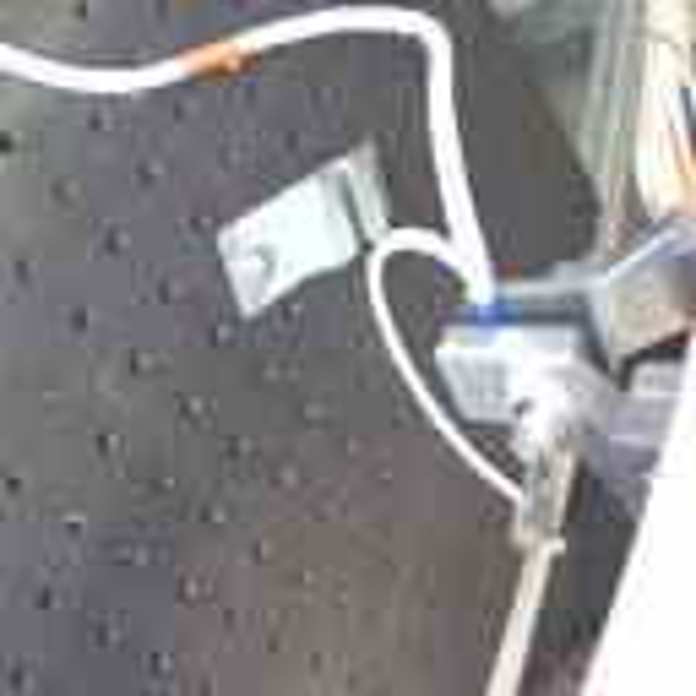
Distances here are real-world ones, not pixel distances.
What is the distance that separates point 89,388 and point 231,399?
0.192 feet

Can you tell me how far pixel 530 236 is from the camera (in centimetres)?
35.6

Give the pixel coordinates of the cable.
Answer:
(437, 165)

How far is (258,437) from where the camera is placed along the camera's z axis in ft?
0.774

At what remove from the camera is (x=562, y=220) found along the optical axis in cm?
38.2

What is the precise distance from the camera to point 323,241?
0.766ft

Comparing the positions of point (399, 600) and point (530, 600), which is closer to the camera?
point (399, 600)

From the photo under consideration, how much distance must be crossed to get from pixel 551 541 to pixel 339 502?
19.6 centimetres

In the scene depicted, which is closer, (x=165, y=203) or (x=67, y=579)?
(x=67, y=579)

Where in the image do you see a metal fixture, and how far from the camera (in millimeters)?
(301, 231), 243 millimeters

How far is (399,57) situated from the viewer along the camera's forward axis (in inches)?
11.33

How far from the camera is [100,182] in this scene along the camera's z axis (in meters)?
0.196

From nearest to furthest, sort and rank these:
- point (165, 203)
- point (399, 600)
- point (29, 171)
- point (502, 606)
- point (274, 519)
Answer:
point (29, 171), point (165, 203), point (274, 519), point (399, 600), point (502, 606)

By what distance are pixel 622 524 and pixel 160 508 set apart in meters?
0.695

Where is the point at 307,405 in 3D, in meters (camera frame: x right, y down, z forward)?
(-0.016, 0.019, 0.253)

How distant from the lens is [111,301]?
0.652 ft

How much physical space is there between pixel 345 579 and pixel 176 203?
0.149 m

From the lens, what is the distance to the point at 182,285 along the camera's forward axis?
8.50 inches

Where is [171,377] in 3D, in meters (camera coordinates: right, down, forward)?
(-0.066, 0.009, 0.213)
